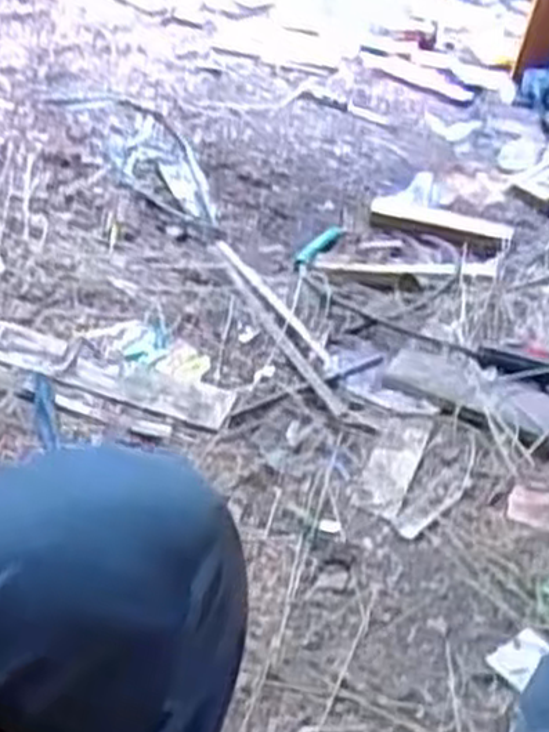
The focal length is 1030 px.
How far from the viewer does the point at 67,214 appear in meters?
1.392

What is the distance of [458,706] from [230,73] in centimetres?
120.2

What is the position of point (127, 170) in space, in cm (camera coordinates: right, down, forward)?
(-20.8, -28.0, 152.8)

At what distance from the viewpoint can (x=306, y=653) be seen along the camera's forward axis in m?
0.914

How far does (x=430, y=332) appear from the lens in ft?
4.266

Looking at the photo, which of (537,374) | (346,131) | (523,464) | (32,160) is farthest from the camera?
(346,131)

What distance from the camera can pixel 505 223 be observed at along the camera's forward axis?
1.560 m

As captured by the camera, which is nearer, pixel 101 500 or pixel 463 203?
pixel 101 500

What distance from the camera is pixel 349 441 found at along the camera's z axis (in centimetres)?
114.3

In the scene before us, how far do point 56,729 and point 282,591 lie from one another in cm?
59.4

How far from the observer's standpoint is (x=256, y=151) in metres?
1.617

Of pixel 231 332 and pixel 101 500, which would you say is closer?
pixel 101 500

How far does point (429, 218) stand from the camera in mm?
1532

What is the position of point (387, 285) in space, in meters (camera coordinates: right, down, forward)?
(0.155, -0.109, 1.390)

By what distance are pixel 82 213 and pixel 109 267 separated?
4.41 inches

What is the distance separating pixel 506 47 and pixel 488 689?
1.752 meters

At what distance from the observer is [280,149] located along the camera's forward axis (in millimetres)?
1617

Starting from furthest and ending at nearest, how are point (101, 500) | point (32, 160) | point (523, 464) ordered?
1. point (32, 160)
2. point (523, 464)
3. point (101, 500)

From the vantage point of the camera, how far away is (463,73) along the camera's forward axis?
2.000m

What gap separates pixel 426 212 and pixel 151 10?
2.476ft

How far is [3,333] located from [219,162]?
0.537 meters

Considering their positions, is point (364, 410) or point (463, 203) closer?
point (364, 410)

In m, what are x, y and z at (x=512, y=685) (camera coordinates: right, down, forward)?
(0.217, 0.292, 0.905)
